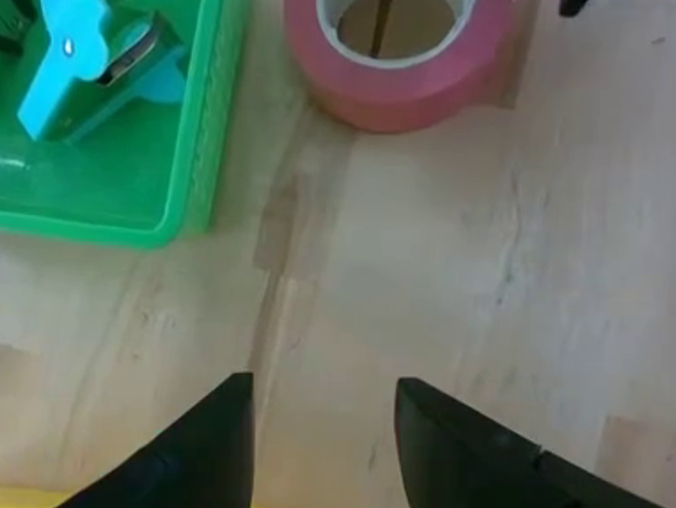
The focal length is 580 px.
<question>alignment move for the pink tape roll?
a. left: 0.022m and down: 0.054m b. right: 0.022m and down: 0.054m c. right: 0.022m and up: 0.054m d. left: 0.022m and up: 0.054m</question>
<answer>c</answer>
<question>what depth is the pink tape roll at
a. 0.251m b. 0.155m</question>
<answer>b</answer>
